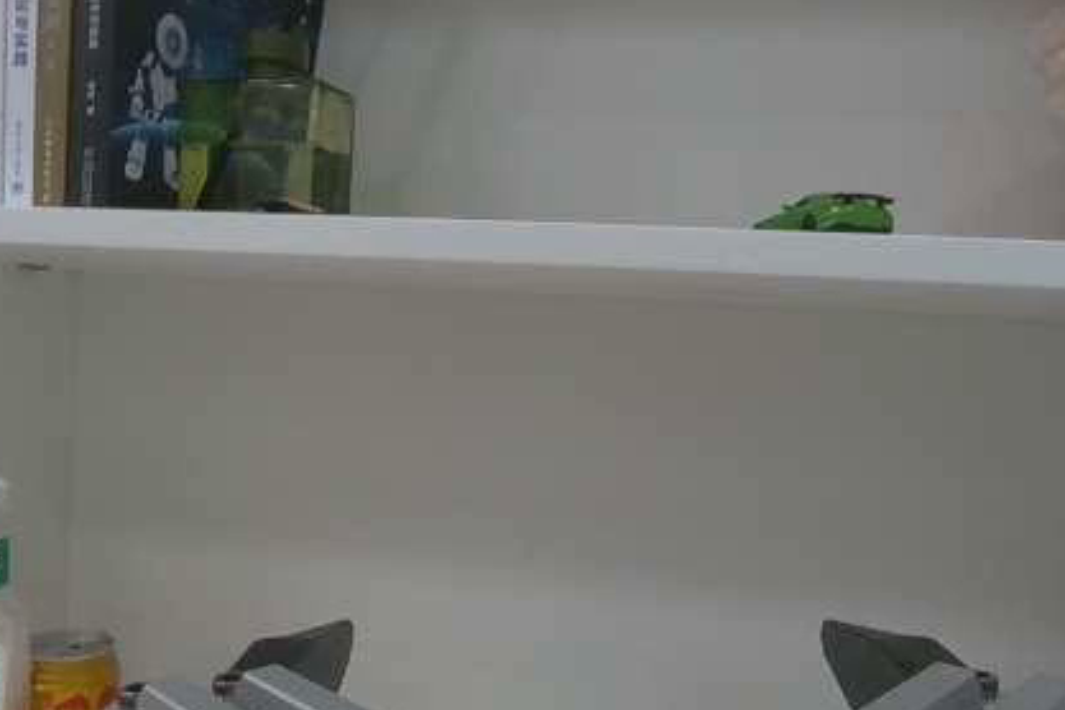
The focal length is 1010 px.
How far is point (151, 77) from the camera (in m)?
0.55
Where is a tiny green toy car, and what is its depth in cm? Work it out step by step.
Location: (831, 215)
Endpoints: (777, 214), (892, 214)
Size in pixels = 892 - 777 = 115 px
Physical size ≈ 5.0 cm
Depth = focal length * physical size / size in pixels = 1010 * 5.0 / 115 = 43.9 cm
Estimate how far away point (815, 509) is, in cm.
63.1
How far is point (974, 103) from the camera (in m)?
0.60
